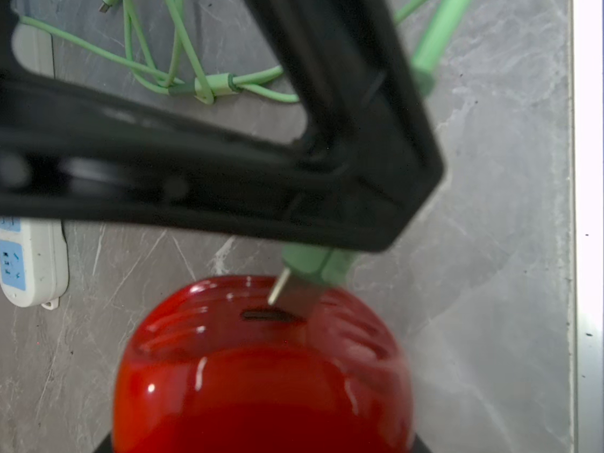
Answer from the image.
Along the camera's viewing axis, the electric shaver at (262, 403) is 2.1 inches out.
The photo places the spot at pixel (318, 443) at a depth of 2.2 inches.
The spot at pixel (494, 101) is at a depth of 5.8 inches.
The spot at pixel (478, 333) and the spot at pixel (243, 283) differ in depth, and the closer of them is the spot at pixel (243, 283).
In this image, the depth of the spot at pixel (455, 278) is roughly 6.4 inches.
In camera coordinates, the spot at pixel (529, 249) has a depth of 5.9 inches.
Taking depth into account, the spot at pixel (494, 101) and the spot at pixel (455, 278) are 2.7 inches apart.
